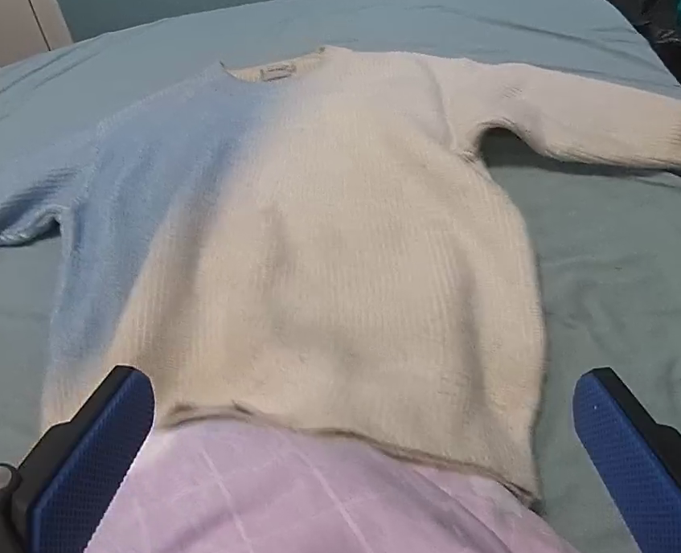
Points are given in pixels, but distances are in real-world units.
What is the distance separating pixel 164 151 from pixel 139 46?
45.5cm

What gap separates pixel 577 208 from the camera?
1.505 ft

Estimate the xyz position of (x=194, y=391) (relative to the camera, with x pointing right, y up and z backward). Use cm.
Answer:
(-12.0, -9.7, -39.1)

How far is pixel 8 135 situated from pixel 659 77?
1119 mm

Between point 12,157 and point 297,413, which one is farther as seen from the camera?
point 12,157

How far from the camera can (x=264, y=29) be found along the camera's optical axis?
0.81 m

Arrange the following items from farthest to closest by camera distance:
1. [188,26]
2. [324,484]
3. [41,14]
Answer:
[41,14] → [188,26] → [324,484]

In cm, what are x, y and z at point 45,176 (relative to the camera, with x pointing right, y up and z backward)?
(-40.8, 12.7, -58.3)

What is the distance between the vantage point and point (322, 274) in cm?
44.9

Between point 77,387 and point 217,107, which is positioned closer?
point 77,387

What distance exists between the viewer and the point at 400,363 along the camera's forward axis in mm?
344

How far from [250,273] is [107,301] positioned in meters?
0.15

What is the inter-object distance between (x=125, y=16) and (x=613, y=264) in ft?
6.71

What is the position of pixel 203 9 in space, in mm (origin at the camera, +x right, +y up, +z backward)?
(-557, 1035, -1688)

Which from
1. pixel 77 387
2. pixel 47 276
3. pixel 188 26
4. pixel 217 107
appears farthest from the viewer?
pixel 188 26

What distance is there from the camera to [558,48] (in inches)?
25.65

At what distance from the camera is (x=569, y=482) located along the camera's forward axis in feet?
1.01

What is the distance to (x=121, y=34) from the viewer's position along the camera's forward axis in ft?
3.06

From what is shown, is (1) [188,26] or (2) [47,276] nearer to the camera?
(2) [47,276]

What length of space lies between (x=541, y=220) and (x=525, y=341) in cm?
14.6

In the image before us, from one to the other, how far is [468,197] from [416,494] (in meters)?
0.32

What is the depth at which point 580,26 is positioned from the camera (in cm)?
69.2

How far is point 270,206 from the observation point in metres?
0.51
